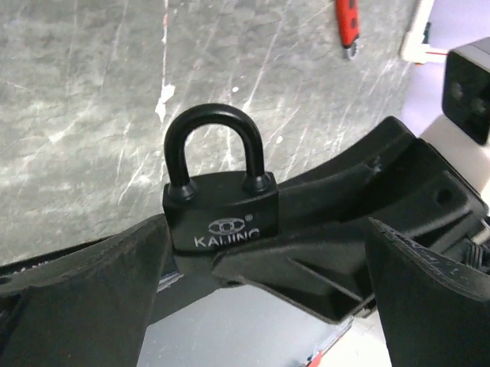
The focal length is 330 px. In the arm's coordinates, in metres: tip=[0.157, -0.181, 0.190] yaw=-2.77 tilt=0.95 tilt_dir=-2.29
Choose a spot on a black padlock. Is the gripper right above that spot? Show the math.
Black padlock: pixel (220, 206)
Spot straight below the gripper: (254, 218)
Offset right in the picture ≈ -0.013 m
Offset up in the picture ≈ 0.009 m
Picture right, in the arm's axes = (cos(yaw), sin(yaw)) = (cos(-2.77), sin(-2.77)) = (-0.932, -0.363)
Picture up, in the arm's axes = (-sin(yaw), cos(yaw)) = (0.363, -0.932)
Move = offset right × picture right + offset up × picture up = -0.013 × (-0.932, -0.363) + 0.009 × (0.363, -0.932) = (0.015, -0.004) m
Target = tip + move = (0.157, -0.181) + (0.015, -0.004) = (0.172, -0.185) m
Distance to move = √(0.015² + (-0.004)²) = 0.016 m
Lined up (within 0.02 m)? 0.016 < 0.02, so yes
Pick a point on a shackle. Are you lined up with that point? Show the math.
Shackle: pixel (206, 114)
Spot straight below the gripper: (254, 218)
Offset right in the picture ≈ -0.011 m
Offset up in the picture ≈ 0.048 m
Picture right, in the arm's axes = (cos(yaw), sin(yaw)) = (cos(-2.77), sin(-2.77)) = (-0.932, -0.363)
Picture up, in the arm's axes = (-sin(yaw), cos(yaw)) = (0.363, -0.932)
Move = offset right × picture right + offset up × picture up = -0.011 × (-0.932, -0.363) + 0.048 × (0.363, -0.932) = (0.028, -0.041) m
Target = tip + move = (0.157, -0.181) + (0.028, -0.041) = (0.185, -0.222) m
Distance to move = √(0.028² + (-0.041)²) = 0.050 m
Lined up (within 0.02 m)? 0.050 ≥ 0.02, so no
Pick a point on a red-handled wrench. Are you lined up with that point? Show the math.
Red-handled wrench: pixel (347, 34)
Spot straight below the gripper: (254, 218)
Offset right in the picture ≈ 0.346 m
Offset up in the picture ≈ 0.054 m
Picture right, in the arm's axes = (cos(yaw), sin(yaw)) = (cos(-2.77), sin(-2.77)) = (-0.932, -0.363)
Picture up, in the arm's axes = (-sin(yaw), cos(yaw)) = (0.363, -0.932)
Move = offset right × picture right + offset up × picture up = 0.346 × (-0.932, -0.363) + 0.054 × (0.363, -0.932) = (-0.303, -0.176) m
Target = tip + move = (0.157, -0.181) + (-0.303, -0.176) = (-0.146, -0.357) m
Distance to move = √((-0.303)² + (-0.176)²) = 0.350 m
Lined up (within 0.02 m)? 0.350 ≥ 0.02, so no
